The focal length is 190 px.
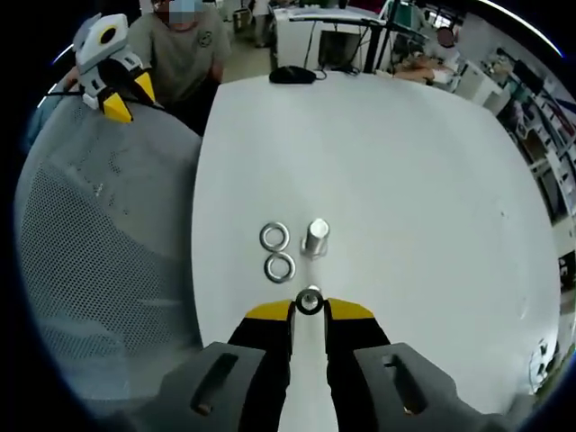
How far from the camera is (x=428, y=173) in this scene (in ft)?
0.90

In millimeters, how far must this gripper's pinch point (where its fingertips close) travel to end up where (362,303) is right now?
104

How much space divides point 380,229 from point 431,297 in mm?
125

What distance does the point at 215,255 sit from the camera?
0.22 meters

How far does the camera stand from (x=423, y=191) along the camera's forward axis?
0.26m

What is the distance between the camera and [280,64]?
167.4 centimetres

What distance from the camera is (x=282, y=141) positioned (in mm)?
293

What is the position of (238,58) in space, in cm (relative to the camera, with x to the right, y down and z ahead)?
(-96.1, -243.7, 206.6)

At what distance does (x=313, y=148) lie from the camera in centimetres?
28.6

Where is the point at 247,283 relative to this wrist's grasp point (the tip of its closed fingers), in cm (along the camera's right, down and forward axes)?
(-7.5, 2.4, 7.9)

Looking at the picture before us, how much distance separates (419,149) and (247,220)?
1.079ft

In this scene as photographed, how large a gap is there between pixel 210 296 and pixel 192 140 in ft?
0.87

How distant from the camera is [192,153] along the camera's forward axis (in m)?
0.29

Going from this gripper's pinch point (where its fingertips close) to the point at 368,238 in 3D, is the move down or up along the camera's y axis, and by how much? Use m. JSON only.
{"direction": "up", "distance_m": 0.026}

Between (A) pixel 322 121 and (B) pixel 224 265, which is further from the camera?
(A) pixel 322 121

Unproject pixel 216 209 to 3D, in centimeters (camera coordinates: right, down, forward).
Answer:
(-11.7, -0.9, 24.4)

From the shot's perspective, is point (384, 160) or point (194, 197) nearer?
point (194, 197)

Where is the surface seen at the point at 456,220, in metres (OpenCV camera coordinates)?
(0.261, 0.009, 0.240)

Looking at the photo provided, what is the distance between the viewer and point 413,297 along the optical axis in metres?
0.20

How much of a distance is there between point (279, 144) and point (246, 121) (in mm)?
95

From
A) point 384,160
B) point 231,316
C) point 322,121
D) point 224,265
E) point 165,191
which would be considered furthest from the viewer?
point 322,121

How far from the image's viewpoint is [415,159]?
11.25 inches

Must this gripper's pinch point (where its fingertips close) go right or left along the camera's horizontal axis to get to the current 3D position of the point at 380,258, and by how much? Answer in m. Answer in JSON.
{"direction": "right", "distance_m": 0.087}

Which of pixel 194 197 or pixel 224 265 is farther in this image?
pixel 194 197

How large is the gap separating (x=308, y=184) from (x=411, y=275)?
0.19 m

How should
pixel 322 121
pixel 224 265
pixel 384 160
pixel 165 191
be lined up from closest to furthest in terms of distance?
pixel 224 265 < pixel 165 191 < pixel 384 160 < pixel 322 121

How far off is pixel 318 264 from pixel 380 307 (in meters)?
0.09
